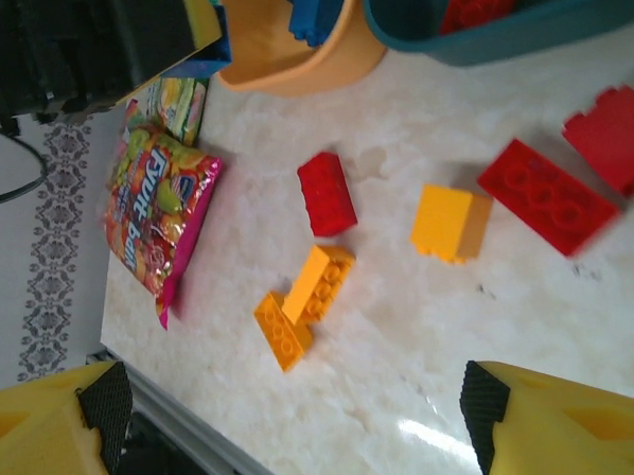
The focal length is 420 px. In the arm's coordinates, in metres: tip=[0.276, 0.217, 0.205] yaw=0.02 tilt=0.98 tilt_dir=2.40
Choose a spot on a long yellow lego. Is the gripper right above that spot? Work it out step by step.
Long yellow lego: pixel (314, 289)
Where the gripper would land: (558, 327)
Error right in the image ≈ -0.153 m
Error up in the image ≈ 0.021 m
Image right, in the arm's axes = (cos(yaw), sin(yaw)) = (cos(0.02), sin(0.02)) = (1.000, 0.020)
Image up, in the arm's axes = (-sin(yaw), cos(yaw)) = (-0.020, 1.000)
Move = error right × image right + error up × image up = -0.153 × (1.000, 0.020) + 0.021 × (-0.020, 1.000) = (-0.153, 0.018) m
Goal = tip + move = (0.276, 0.217) + (-0.153, 0.018) = (0.123, 0.235) m
Length of the move = √((-0.153)² + 0.018²) = 0.154 m
Lined up (within 0.02 m)? 0.154 ≥ 0.02, so no
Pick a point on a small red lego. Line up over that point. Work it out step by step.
Small red lego: pixel (602, 133)
Where the gripper would land: (558, 327)
Error right in the image ≈ 0.035 m
Error up in the image ≈ 0.091 m
Image right, in the arm's axes = (cos(yaw), sin(yaw)) = (cos(0.02), sin(0.02)) = (1.000, 0.020)
Image up, in the arm's axes = (-sin(yaw), cos(yaw)) = (-0.020, 1.000)
Move = error right × image right + error up × image up = 0.035 × (1.000, 0.020) + 0.091 × (-0.020, 1.000) = (0.033, 0.092) m
Goal = tip + move = (0.276, 0.217) + (0.033, 0.092) = (0.309, 0.309) m
Length of the move = √(0.033² + 0.092²) = 0.098 m
Lined up before the move (within 0.02 m)? 0.098 ≥ 0.02, so no
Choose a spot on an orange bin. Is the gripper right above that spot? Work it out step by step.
Orange bin: pixel (275, 64)
Where the gripper would land: (558, 327)
Error right in the image ≈ -0.219 m
Error up in the image ≈ 0.241 m
Image right, in the arm's axes = (cos(yaw), sin(yaw)) = (cos(0.02), sin(0.02)) = (1.000, 0.020)
Image up, in the arm's axes = (-sin(yaw), cos(yaw)) = (-0.020, 1.000)
Move = error right × image right + error up × image up = -0.219 × (1.000, 0.020) + 0.241 × (-0.020, 1.000) = (-0.224, 0.237) m
Goal = tip + move = (0.276, 0.217) + (-0.224, 0.237) = (0.052, 0.454) m
Length of the move = √((-0.224)² + 0.237²) = 0.326 m
Lined up (within 0.02 m)? 0.326 ≥ 0.02, so no
